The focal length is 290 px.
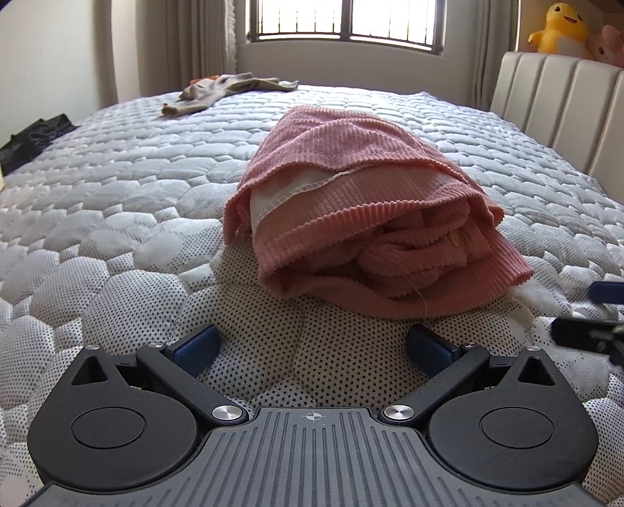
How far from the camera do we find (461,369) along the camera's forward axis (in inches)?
2.92

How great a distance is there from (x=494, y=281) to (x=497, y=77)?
79.69 inches

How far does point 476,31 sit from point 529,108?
119.4 centimetres

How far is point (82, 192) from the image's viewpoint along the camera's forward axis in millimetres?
284

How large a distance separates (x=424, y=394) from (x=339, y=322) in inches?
3.34

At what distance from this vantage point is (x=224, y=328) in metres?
0.144

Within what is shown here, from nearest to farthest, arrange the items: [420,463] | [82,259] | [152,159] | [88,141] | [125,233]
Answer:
[420,463]
[82,259]
[125,233]
[152,159]
[88,141]

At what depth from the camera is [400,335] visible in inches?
5.59

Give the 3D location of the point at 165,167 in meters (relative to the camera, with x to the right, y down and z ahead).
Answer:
(-0.188, -0.114, 0.328)

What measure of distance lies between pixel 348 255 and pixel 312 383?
0.067m

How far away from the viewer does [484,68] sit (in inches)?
53.63

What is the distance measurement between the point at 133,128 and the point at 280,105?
0.368m

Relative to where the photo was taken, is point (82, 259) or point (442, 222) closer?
point (442, 222)

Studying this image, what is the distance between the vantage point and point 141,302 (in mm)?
154

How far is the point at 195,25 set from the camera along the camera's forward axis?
4.710 ft

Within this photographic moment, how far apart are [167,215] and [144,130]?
0.442m

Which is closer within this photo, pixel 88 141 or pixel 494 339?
pixel 494 339

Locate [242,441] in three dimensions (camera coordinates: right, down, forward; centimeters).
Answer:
(-1.5, 3.8, 5.0)

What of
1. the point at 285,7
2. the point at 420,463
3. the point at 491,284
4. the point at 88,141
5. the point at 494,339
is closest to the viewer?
the point at 420,463

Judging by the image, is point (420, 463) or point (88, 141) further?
point (88, 141)

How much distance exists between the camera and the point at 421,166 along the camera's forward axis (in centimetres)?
16.3

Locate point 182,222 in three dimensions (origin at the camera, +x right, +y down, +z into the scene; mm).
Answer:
(-108, -29, 225)

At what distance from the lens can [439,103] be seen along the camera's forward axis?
87.6 cm
